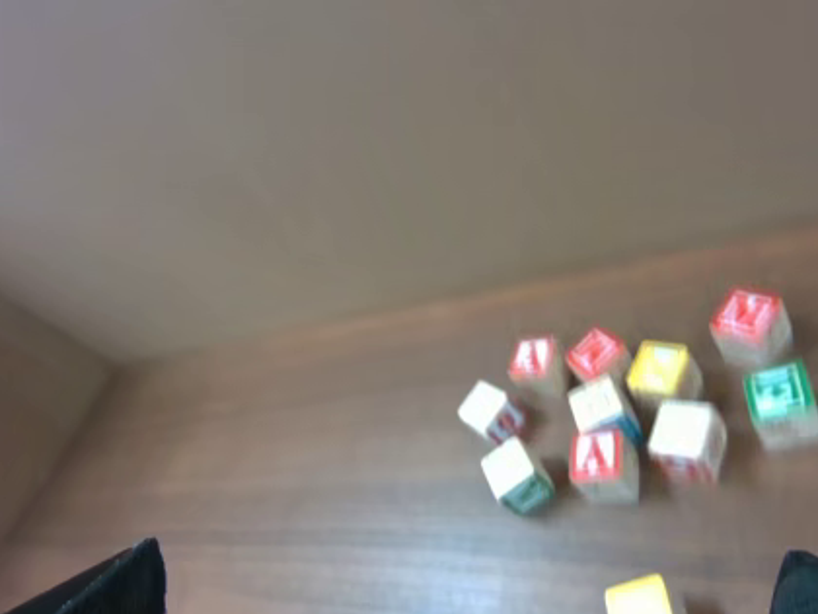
Not the length, the width: how wide is the red-lettered cube at (602, 459) (millimetres)? No need to be exact. Number only.
Answer:
38
